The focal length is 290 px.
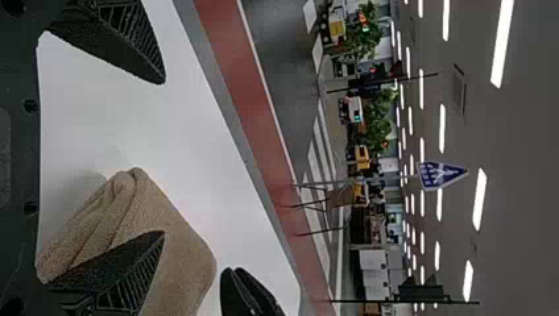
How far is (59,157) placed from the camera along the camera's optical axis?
0.243m

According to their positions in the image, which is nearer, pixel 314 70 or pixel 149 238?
pixel 149 238

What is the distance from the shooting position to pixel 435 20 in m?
6.129

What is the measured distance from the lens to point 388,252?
27.230ft

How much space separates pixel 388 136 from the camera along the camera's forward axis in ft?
27.525

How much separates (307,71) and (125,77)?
561.8 centimetres

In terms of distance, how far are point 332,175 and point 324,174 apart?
3.166 feet

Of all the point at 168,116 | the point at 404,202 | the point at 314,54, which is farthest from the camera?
the point at 404,202

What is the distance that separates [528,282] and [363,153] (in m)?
5.247

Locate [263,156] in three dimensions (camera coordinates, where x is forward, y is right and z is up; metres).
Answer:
(2.951, -0.172, 0.008)

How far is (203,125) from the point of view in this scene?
0.461 metres

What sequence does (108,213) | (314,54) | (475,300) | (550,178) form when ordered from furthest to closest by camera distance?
(314,54), (475,300), (550,178), (108,213)

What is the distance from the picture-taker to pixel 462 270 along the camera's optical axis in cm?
566.0

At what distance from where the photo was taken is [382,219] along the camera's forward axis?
8099mm

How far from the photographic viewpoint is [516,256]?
143.19 inches

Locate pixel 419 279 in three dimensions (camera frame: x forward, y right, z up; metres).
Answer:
(8.002, 3.961, -3.484)

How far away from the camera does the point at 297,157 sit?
163.56 inches

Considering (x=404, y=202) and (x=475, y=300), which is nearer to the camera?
(x=475, y=300)

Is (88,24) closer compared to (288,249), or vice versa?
(88,24)

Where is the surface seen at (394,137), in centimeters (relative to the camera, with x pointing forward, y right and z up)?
(838.5, 338.9, 56.7)

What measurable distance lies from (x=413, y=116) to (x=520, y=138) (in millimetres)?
4712

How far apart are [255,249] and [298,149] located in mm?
3695

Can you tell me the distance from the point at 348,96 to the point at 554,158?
579.9cm
